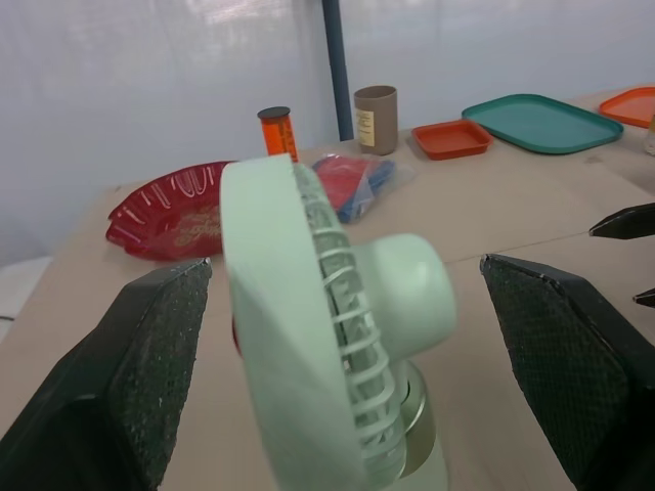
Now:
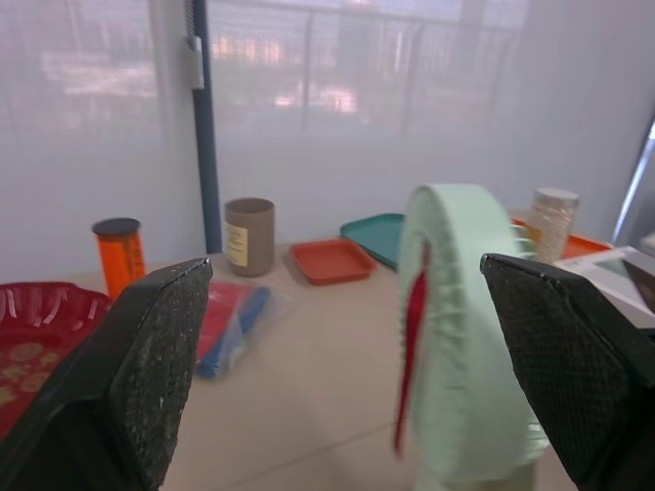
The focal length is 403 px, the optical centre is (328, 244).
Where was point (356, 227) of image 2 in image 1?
[478, 110]
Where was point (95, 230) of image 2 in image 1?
[259, 116]
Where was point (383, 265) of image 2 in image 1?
[502, 141]
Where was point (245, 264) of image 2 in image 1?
[372, 144]
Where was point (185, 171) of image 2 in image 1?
[319, 70]
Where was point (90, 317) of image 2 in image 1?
hidden
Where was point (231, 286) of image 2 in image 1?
[361, 160]
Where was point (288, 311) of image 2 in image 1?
[409, 179]
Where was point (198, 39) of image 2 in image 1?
out of view
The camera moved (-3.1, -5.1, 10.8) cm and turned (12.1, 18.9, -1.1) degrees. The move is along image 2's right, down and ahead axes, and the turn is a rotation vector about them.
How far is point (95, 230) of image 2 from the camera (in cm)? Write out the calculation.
In image 1: (259, 116)
Lens distortion: small
Corrected for the turn = (259, 116) rotated by (-12.1, -18.9, 1.1) degrees = (117, 194)
Parallax in y = 194 − 230 = -36 px
Pixels from centre = 194 − 244 = -50 px
Depth = (focal length × move down − pixels from centre × move ahead) / parallax = (403 × (-5.1) − (-50) × 10.8) / (-36) = (-2055.3 − (-540)) / (-36) = -1515.3 / (-36) = 42.1 cm
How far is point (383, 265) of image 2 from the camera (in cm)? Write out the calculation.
In image 1: (502, 141)
Lens distortion: small
Corrected for the turn = (502, 141) rotated by (-12.1, -18.9, 1.1) degrees = (357, 235)
Parallax in y = 235 − 265 = -30 px
Pixels from centre = 235 − 244 = -9 px
Depth = (focal length × move down − pixels from centre × move ahead) / parallax = (403 × (-5.1) − (-9) × 10.8) / (-30) = (-2055.3 − (-97.2)) / (-30) = -1958.1 / (-30) = 65.3 cm
